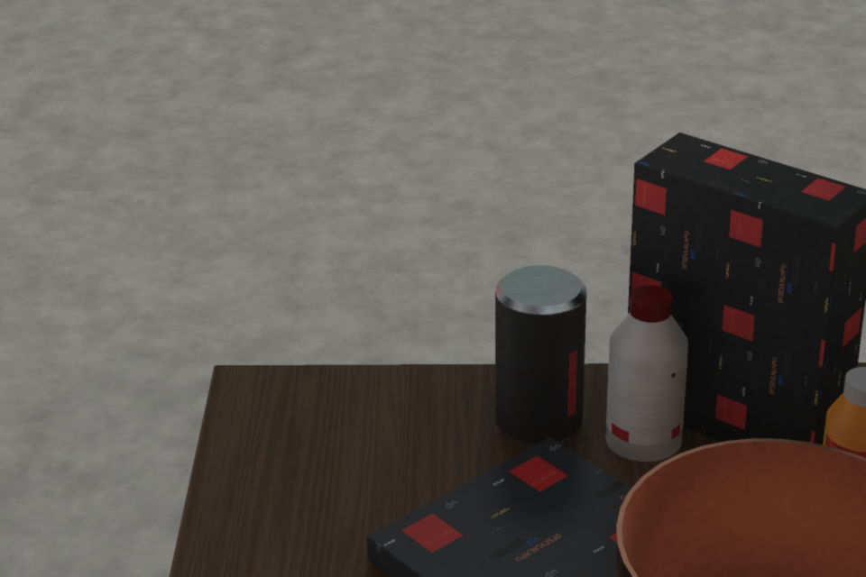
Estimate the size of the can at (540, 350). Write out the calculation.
True span ≈ 13.0 cm
Edges: (540, 265), (540, 441)
Apparent span = 441 - 265 = 176 px
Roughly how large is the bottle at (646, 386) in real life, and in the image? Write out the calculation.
True span ≈ 13.3 cm
Edges: (643, 461), (651, 285)
Apparent span = √((651 - 643)² + (461 - 285)²) = 176 px
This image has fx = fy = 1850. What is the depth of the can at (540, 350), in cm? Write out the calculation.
Depth = focal length · true span / apparent span = 1850 · 13.0 / 176 = 136.6 cm
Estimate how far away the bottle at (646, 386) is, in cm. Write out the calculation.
Depth = focal length · true span / apparent span = 1850 · 13.3 / 176 = 139.8 cm
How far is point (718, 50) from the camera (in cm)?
402.6
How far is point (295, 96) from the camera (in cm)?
386.0
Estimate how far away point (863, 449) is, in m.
1.256
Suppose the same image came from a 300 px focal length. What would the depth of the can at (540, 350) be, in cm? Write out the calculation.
Depth = focal length · true span / apparent span = 300 · 13.0 / 176 = 22.2 cm
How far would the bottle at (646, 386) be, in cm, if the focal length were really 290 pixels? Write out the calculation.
Depth = focal length · true span / apparent span = 290 · 13.3 / 176 = 21.9 cm
